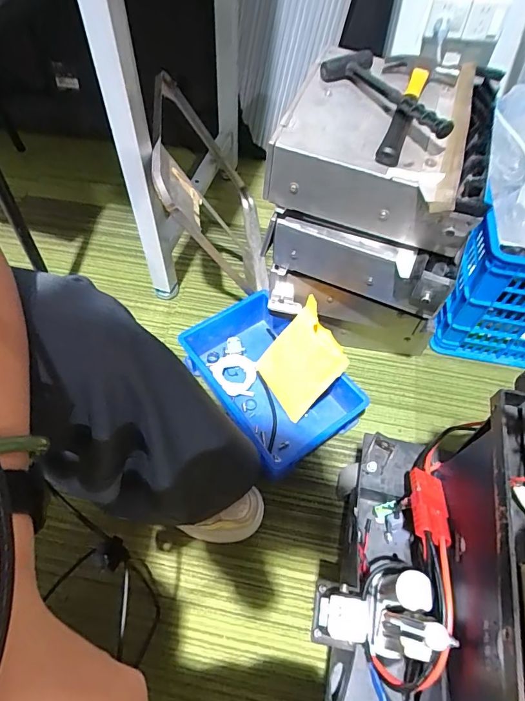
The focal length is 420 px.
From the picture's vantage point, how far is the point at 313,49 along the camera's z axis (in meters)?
0.973

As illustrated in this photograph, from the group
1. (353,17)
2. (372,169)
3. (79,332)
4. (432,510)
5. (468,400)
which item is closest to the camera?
(79,332)

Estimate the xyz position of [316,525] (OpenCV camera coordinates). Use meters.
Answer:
(0.087, 0.278, 0.663)

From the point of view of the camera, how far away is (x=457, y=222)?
49.2 cm

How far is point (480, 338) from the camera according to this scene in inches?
31.24

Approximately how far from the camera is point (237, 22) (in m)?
1.072

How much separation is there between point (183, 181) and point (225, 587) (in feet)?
2.175

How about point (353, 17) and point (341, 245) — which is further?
point (353, 17)

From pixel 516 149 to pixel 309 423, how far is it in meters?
0.636

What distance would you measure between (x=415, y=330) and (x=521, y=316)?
18.5cm

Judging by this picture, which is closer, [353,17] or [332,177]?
[332,177]

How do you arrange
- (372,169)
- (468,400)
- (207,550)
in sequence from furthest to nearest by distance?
1. (468,400)
2. (207,550)
3. (372,169)

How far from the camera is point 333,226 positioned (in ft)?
1.913

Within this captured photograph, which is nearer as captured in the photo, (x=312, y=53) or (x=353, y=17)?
(x=353, y=17)

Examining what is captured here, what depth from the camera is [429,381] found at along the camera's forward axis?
816 millimetres

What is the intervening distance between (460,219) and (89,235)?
90.4cm

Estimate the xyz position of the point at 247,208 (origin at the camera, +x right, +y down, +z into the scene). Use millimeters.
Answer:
(-41, -379, 1113)

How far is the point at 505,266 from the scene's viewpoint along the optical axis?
63.2 centimetres

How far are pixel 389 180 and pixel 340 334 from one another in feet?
1.200

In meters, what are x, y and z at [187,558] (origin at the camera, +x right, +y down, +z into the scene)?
(-0.114, 0.316, 0.631)

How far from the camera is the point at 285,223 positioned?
0.598 m

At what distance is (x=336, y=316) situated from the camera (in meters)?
0.752

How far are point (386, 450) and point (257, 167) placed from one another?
1001 millimetres
